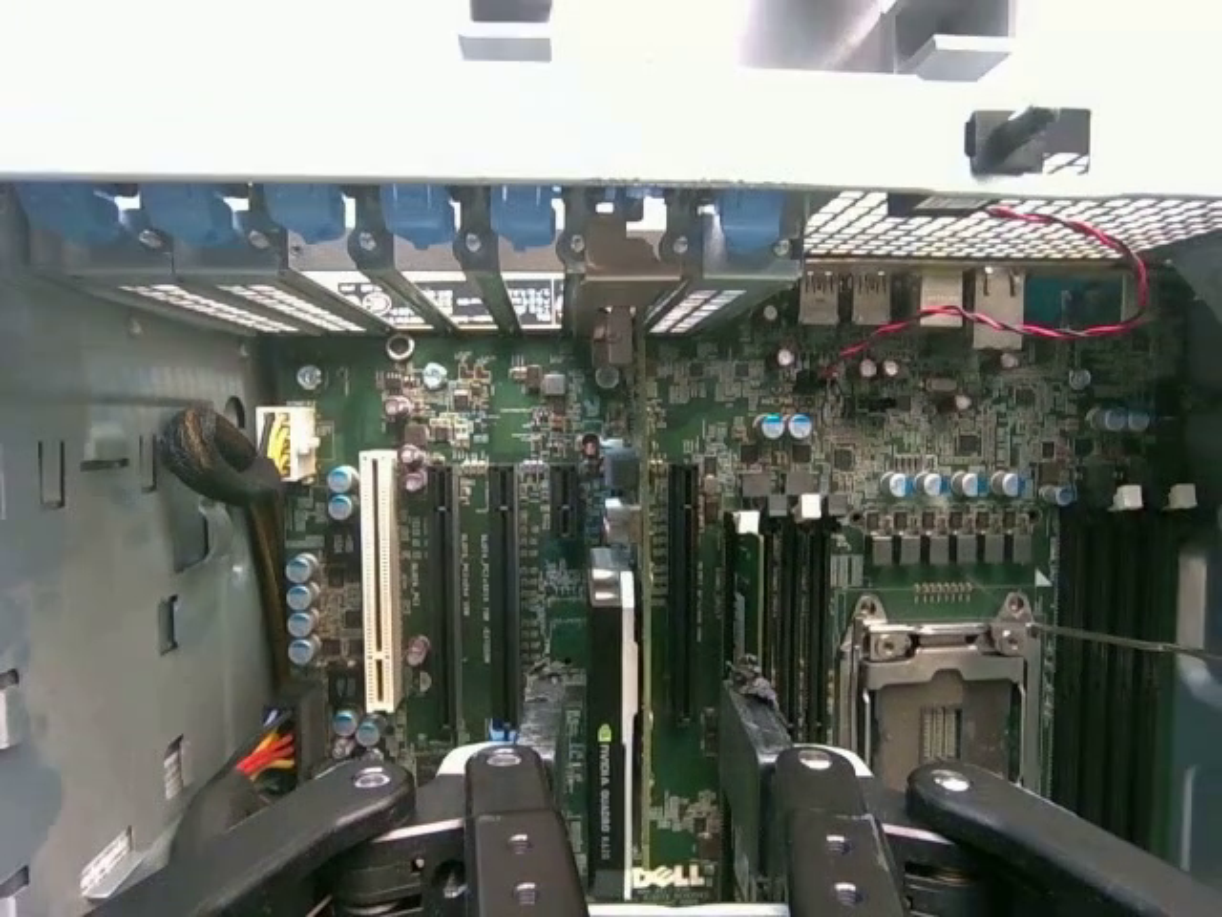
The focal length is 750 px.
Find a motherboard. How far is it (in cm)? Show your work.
Location: (554, 549)
Edge pixels: (295, 639), (1060, 566)
Size in the image = sqrt((1060 - 295)^2 + (639 - 566)^2) = 768 px
Actual size ≈ 27.2 cm
Depth = focal length * actual size / size in the image = 750 * 27.2 / 768 = 26.6 cm
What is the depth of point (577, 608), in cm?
26.1
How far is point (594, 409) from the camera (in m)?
0.259
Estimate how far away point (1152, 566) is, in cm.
27.2
